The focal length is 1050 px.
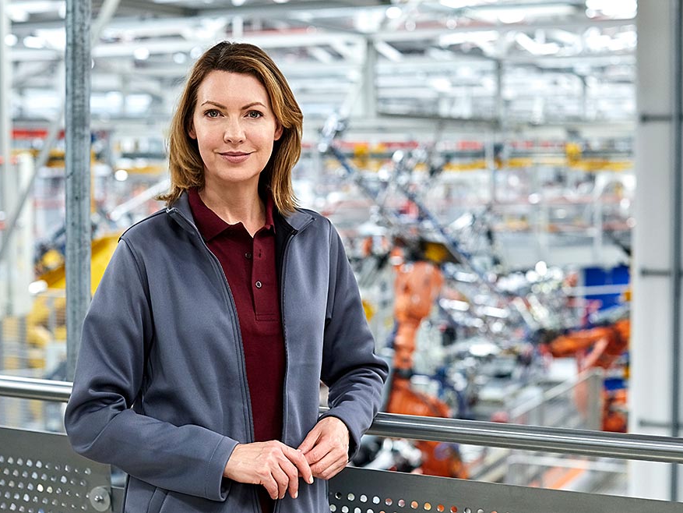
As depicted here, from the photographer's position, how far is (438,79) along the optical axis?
60.2 ft

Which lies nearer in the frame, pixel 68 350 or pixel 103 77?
pixel 68 350

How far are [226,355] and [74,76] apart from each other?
1.28 m

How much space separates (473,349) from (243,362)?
7481mm

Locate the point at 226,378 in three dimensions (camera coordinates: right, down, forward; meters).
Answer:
(-0.19, 0.20, 1.68)

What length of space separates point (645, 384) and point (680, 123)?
1.54 meters

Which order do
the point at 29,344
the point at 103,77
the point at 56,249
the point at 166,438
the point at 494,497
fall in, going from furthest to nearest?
the point at 103,77
the point at 56,249
the point at 29,344
the point at 494,497
the point at 166,438

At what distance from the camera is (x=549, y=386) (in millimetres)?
11935

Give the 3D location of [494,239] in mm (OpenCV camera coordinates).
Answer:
(1631, -178, 11089)

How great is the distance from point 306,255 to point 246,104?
292 millimetres

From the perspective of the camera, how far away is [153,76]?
1709 cm

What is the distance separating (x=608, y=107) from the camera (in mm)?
23192

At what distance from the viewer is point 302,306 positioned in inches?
68.7

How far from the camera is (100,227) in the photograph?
10.3m

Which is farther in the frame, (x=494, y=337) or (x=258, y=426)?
(x=494, y=337)

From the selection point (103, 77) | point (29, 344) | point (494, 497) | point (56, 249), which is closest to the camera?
point (494, 497)

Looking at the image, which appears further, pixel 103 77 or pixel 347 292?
pixel 103 77

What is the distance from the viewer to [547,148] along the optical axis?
1489 centimetres

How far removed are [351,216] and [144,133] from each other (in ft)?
9.30

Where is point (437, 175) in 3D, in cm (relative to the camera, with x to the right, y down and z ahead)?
(95, -81, 1036)

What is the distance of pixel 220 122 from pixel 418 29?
367 inches

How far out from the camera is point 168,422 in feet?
5.48

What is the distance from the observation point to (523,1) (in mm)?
9129
